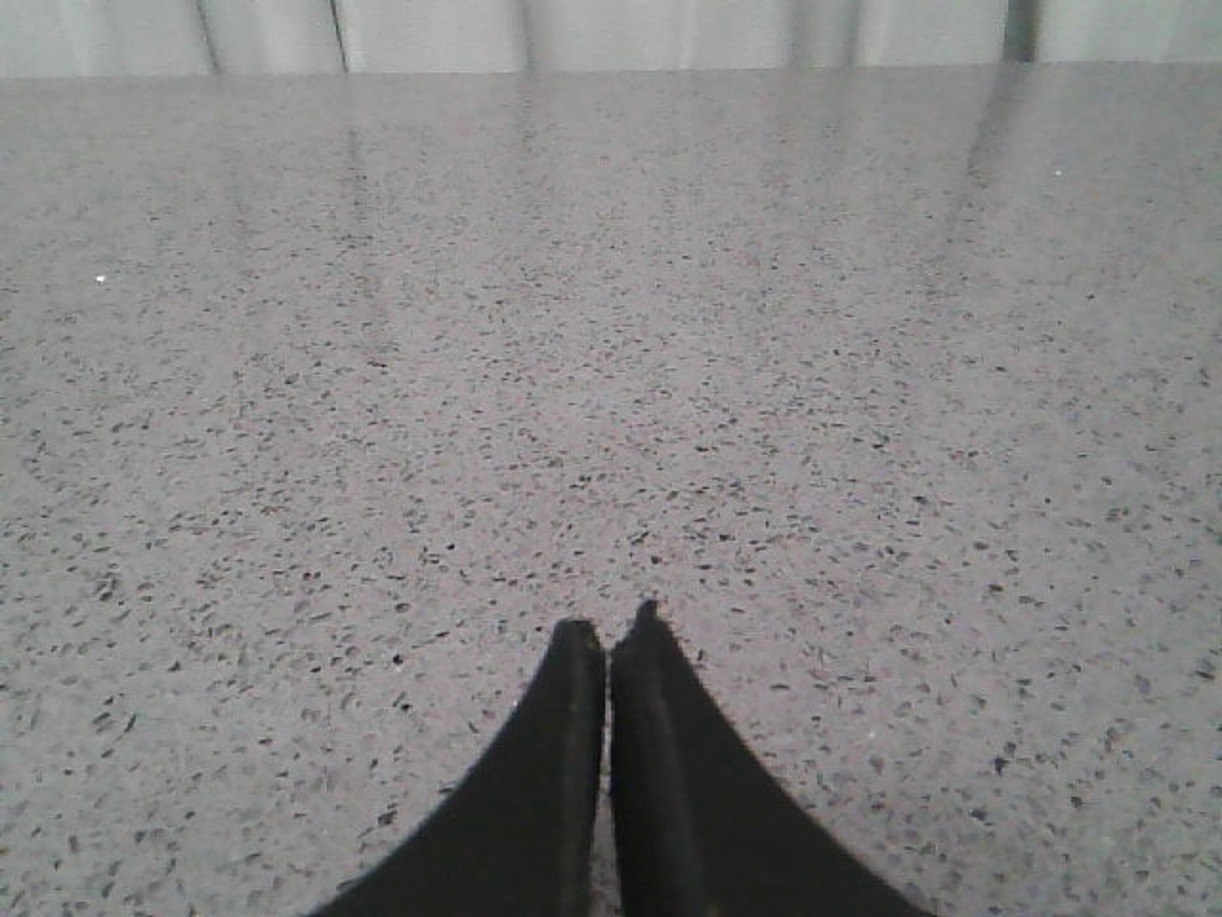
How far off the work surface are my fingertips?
1.8 inches
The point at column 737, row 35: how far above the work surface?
0.7 inches
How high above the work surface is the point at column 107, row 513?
0.0 inches
